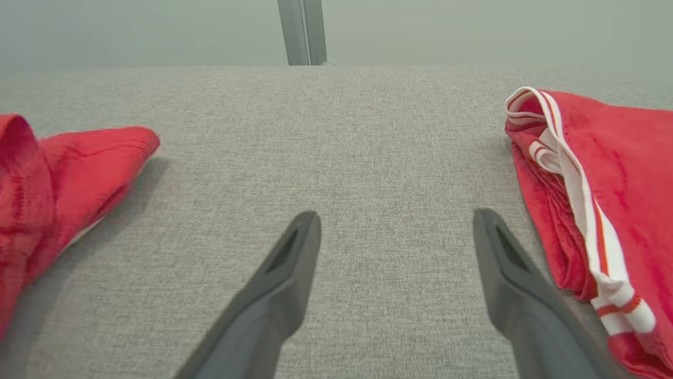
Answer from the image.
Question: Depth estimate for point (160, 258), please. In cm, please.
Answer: 19.9 centimeters.

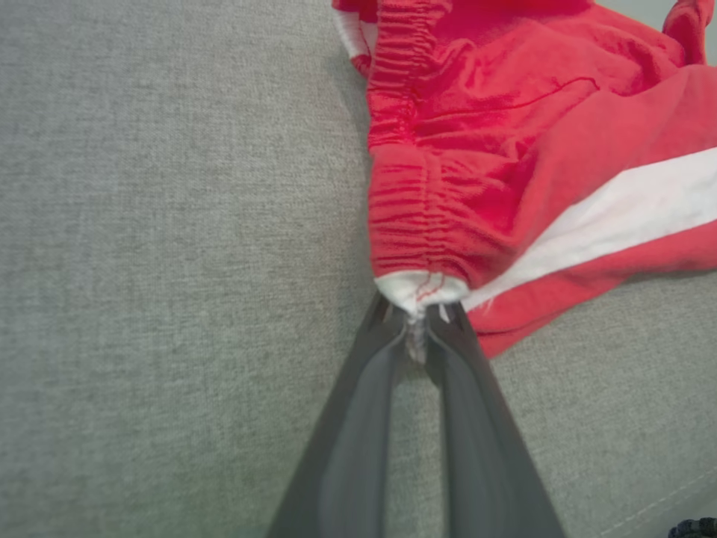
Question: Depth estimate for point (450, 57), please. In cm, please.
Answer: 13.8 centimeters.

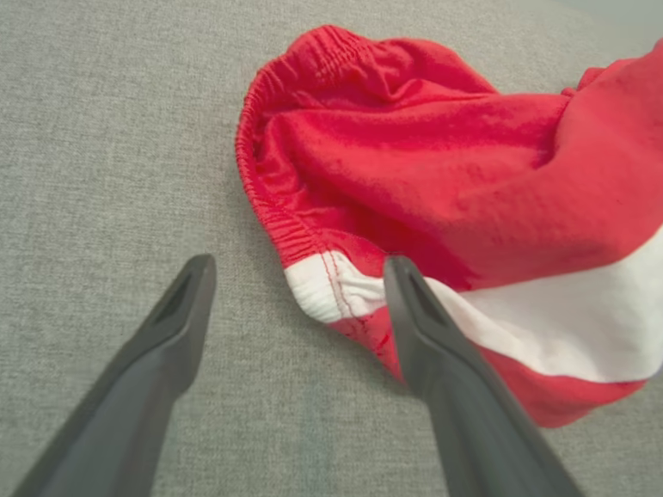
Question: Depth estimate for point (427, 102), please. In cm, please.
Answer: 17.2 centimeters.

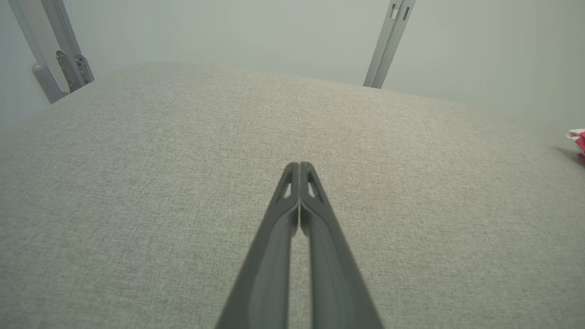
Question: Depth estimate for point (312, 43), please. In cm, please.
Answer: 69.8 centimeters.

